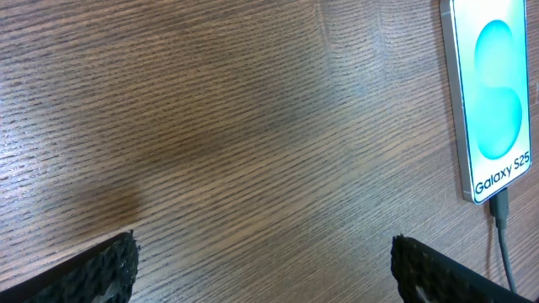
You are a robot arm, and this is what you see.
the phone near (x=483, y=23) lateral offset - Right: 133mm.
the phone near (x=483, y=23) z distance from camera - 168mm.
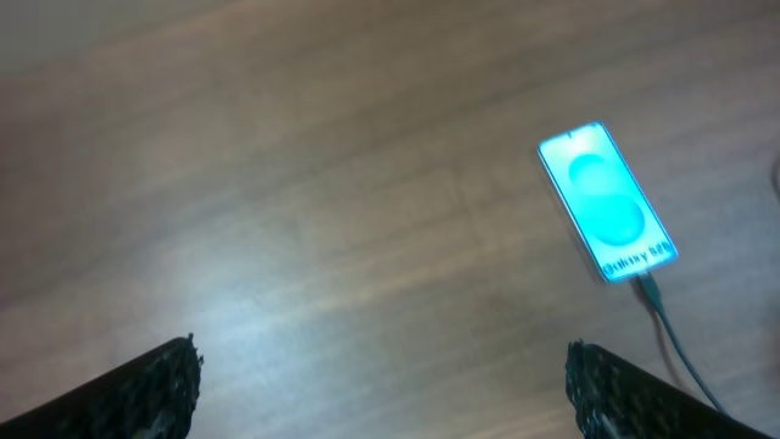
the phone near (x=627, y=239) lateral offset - Right: 215mm.
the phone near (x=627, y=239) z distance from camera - 357mm.
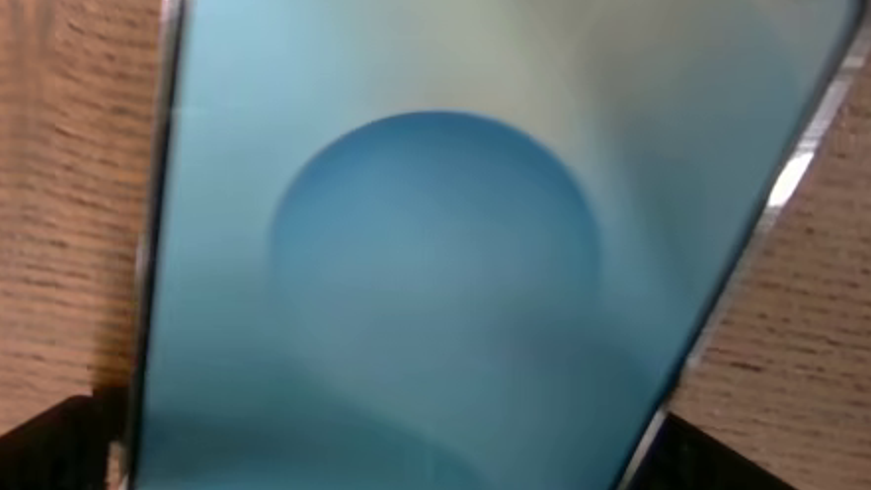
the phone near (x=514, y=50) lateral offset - Right: 16mm.
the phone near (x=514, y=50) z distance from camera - 69mm.
